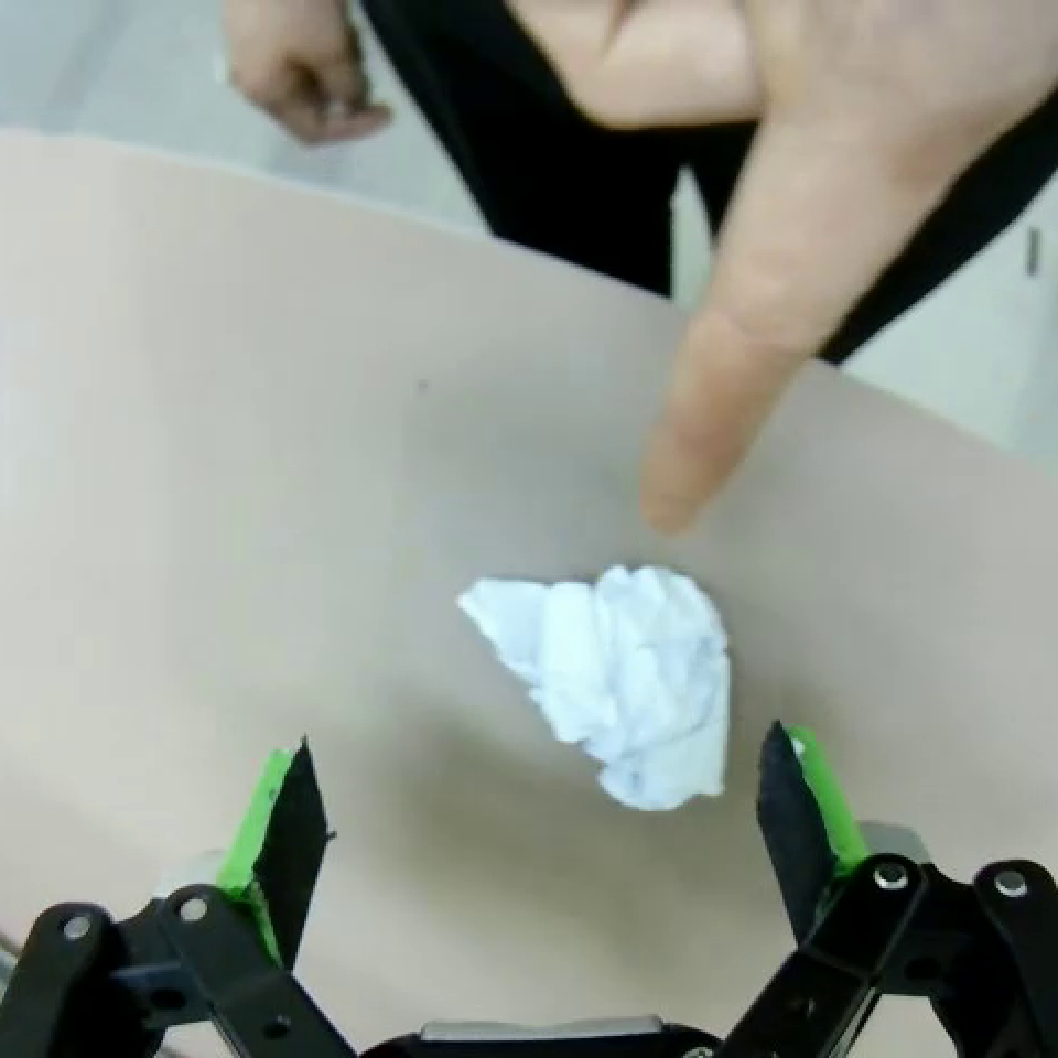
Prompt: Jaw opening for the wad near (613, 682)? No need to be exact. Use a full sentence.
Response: The true width of the wad near (613, 682) is 5 cm.

